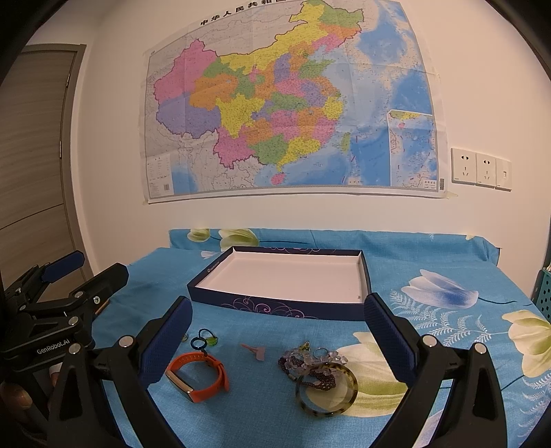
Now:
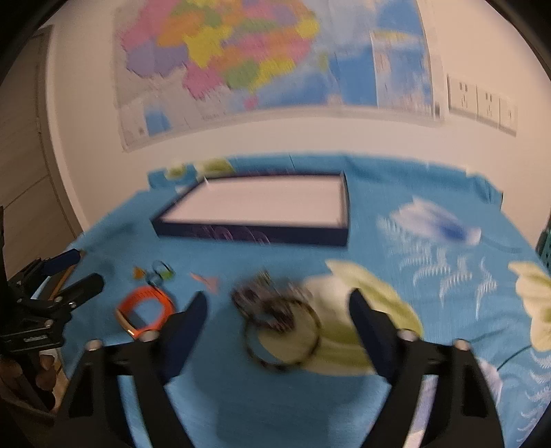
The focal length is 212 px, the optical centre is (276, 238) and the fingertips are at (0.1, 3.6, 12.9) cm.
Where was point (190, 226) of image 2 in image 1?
[227, 296]
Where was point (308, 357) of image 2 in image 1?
[348, 406]
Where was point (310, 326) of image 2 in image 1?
[348, 383]
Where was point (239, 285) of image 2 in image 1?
[286, 355]
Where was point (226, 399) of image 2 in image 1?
[286, 441]
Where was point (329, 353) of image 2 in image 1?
[364, 402]
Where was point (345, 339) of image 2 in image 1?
[375, 391]
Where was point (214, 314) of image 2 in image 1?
[264, 378]
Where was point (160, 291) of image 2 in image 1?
[211, 356]
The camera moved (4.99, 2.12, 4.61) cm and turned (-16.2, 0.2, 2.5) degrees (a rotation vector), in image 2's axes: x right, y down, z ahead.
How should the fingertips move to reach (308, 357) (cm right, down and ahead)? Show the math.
In image 1: (348, 406)
Lens distortion: too large to triangulate
Estimated depth ≈ 13.8 cm
Right of the camera ≈ 2.3 cm
Down from the camera ≈ 8.9 cm
From the fingertips = (right, down, depth) - fingertips = (2.3, 8.9, 13.8) - (0.1, 3.6, 12.9) = (2.2, 5.3, 0.9) cm
Is that point where the fingertips would close? no
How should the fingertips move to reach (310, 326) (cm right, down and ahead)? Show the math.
In image 1: (348, 383)
Lens distortion: too large to triangulate
Estimated depth ≈ 16.2 cm
Right of the camera ≈ 2.8 cm
Down from the camera ≈ 7.2 cm
From the fingertips = (right, down, depth) - fingertips = (2.8, 7.2, 16.2) - (0.1, 3.6, 12.9) = (2.7, 3.6, 3.3) cm
Is that point where the fingertips would close? no
